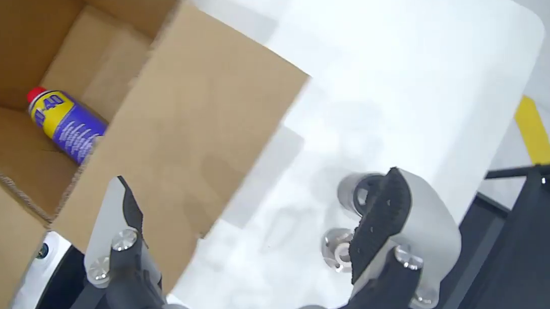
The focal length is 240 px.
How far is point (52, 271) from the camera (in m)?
0.642
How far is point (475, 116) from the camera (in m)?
0.295
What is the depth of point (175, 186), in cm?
19.2
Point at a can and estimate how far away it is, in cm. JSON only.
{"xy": [66, 123], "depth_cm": 31.1}
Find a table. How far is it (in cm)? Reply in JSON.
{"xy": [392, 59], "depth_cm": 31.2}
